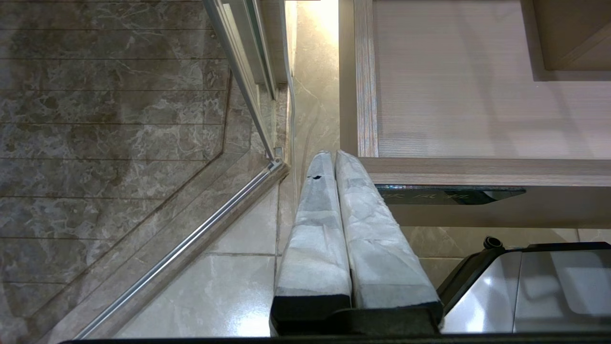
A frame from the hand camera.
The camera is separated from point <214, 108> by 23 in.
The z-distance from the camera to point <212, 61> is 24 in.
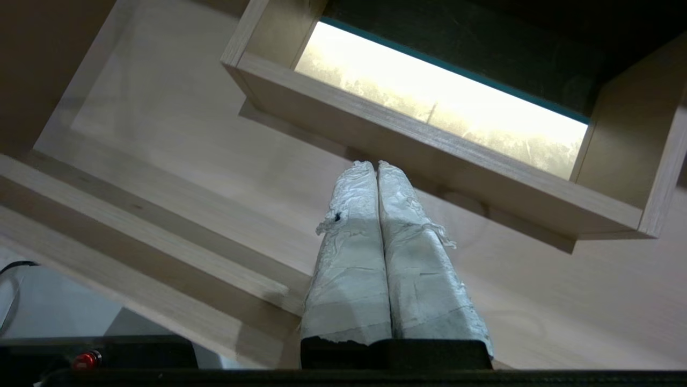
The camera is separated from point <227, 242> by 15 in.
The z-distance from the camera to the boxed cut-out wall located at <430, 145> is 11 in.
